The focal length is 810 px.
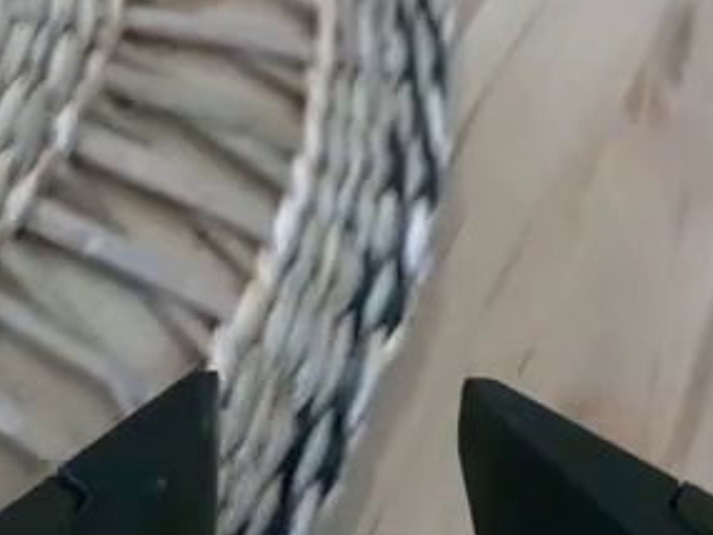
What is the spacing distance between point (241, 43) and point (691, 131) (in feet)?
0.42

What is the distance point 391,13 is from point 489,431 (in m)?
0.09

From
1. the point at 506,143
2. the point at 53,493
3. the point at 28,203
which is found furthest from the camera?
the point at 506,143

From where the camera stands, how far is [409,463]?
0.468 ft

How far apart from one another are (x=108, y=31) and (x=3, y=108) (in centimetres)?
2.3

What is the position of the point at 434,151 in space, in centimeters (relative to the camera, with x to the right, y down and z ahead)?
(1.4, -2.2, 15.6)

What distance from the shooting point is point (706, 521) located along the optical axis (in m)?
0.07

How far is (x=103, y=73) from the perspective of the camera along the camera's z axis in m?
0.13

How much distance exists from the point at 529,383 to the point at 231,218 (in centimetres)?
7.0

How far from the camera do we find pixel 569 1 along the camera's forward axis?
0.657 feet

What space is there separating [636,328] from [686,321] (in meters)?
0.02

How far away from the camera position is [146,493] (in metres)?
0.07

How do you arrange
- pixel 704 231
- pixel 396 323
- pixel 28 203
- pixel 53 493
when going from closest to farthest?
1. pixel 53 493
2. pixel 28 203
3. pixel 396 323
4. pixel 704 231

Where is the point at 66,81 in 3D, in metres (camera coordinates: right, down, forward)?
(-0.045, -0.029, 0.122)

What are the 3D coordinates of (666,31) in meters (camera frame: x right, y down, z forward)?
(0.080, -0.062, 0.219)

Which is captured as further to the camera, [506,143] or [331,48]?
[506,143]

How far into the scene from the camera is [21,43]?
120mm

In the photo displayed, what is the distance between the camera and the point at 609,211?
189mm

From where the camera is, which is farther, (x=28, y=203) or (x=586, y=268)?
(x=586, y=268)

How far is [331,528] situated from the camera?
131 millimetres

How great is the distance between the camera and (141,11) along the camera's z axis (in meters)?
0.13

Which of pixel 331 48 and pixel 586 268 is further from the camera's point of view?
pixel 586 268

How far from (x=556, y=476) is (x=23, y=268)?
76 millimetres
